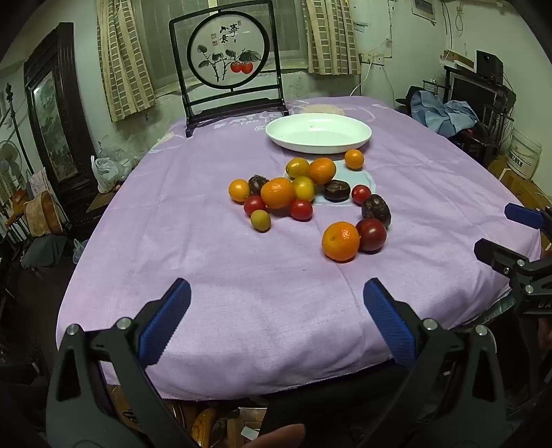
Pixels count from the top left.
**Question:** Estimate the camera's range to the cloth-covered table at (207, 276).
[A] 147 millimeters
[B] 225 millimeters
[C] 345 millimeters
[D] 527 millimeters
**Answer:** [B] 225 millimeters

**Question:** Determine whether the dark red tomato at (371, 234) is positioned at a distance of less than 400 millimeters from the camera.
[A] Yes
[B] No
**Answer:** [A] Yes

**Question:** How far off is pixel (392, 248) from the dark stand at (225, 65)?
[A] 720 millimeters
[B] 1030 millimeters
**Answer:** [A] 720 millimeters

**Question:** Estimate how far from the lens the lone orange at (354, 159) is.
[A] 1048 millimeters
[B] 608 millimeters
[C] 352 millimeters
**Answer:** [C] 352 millimeters

